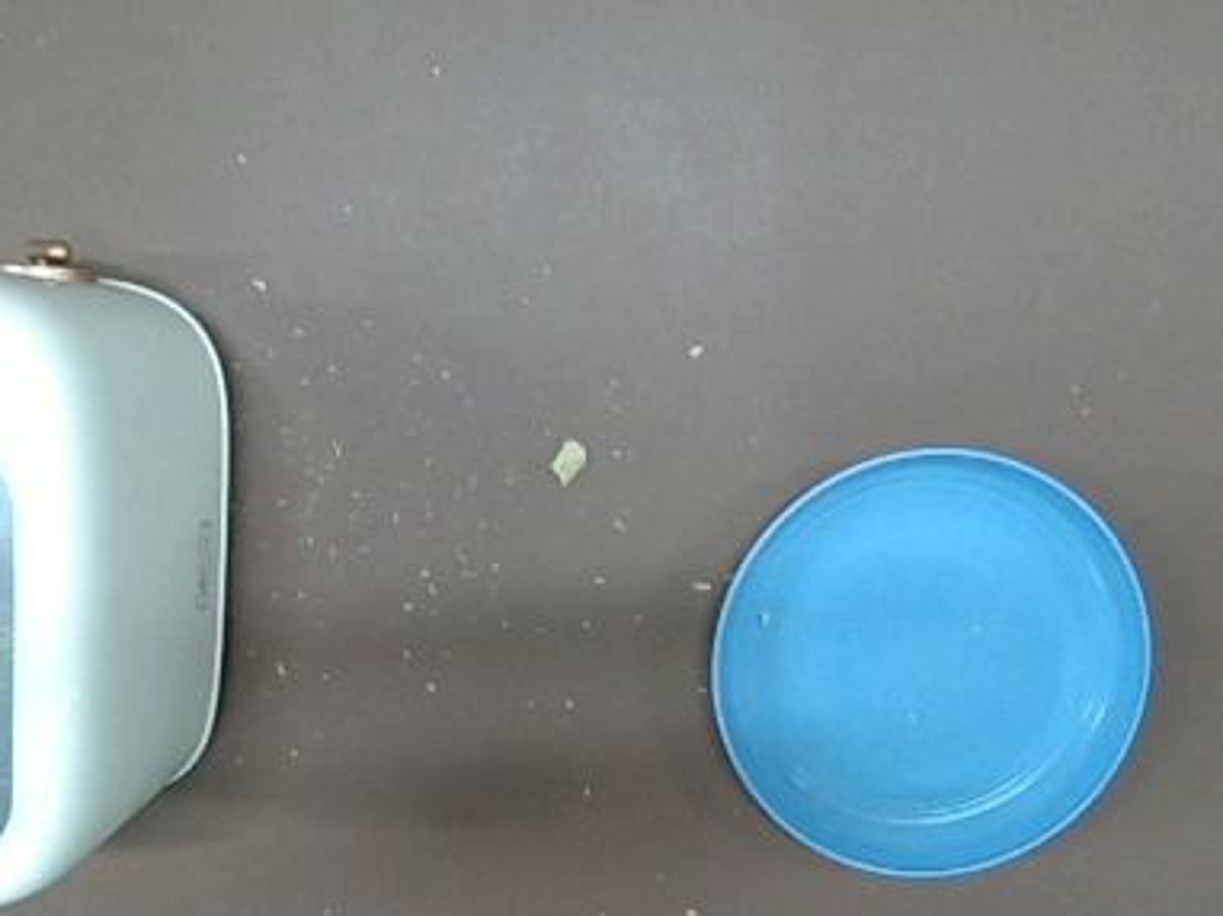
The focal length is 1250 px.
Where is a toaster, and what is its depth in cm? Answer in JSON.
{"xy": [24, 411], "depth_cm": 40.1}
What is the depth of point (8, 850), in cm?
42.2
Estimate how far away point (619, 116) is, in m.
0.540
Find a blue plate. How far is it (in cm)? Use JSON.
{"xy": [936, 635], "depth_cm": 57.2}
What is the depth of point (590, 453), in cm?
56.4
